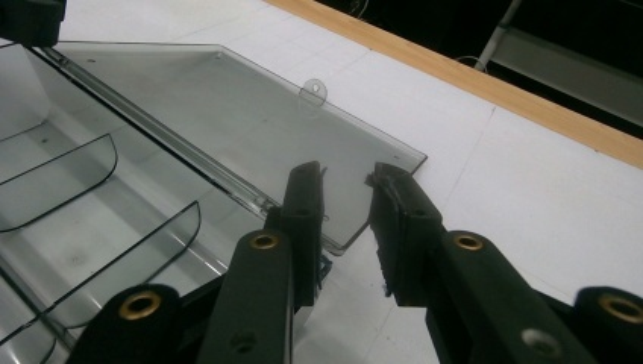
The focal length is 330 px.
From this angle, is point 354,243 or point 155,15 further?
point 155,15

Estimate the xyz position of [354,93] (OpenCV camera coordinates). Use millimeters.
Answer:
(25, -68, 252)

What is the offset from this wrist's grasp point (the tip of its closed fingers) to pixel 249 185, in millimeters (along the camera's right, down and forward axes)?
(-34, -5, 3)

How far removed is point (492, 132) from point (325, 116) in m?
0.13

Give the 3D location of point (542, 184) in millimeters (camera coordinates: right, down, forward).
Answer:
(145, 2, 214)

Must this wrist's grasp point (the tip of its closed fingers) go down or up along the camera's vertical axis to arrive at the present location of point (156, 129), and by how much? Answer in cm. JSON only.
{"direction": "up", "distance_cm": 2.7}

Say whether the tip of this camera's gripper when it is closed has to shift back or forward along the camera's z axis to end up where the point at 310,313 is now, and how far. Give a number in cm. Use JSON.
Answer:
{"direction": "forward", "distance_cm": 2.2}

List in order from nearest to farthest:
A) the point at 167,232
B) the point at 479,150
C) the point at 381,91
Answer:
the point at 167,232
the point at 479,150
the point at 381,91

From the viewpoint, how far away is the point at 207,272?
5.47 inches

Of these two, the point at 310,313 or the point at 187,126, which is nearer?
the point at 310,313

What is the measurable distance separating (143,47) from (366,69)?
0.18 meters

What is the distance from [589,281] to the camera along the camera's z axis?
16.8cm

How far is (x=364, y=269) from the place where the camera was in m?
0.15

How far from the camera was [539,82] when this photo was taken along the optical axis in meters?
1.36

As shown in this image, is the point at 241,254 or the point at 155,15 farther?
the point at 155,15

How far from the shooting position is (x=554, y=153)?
0.786 feet

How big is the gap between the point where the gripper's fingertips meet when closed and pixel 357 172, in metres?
0.09

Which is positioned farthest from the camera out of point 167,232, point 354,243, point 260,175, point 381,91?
point 381,91

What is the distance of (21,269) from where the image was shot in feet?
0.42

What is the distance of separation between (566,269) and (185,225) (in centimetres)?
18.9

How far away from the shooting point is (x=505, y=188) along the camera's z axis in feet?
0.68

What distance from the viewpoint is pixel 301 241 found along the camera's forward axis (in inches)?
2.92

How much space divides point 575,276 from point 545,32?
1438 millimetres

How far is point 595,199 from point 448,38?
142.1 centimetres

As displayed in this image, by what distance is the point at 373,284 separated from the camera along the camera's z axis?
0.15m

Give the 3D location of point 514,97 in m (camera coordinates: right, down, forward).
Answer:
(0.194, -0.084, 0.327)

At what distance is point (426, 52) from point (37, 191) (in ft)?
1.18
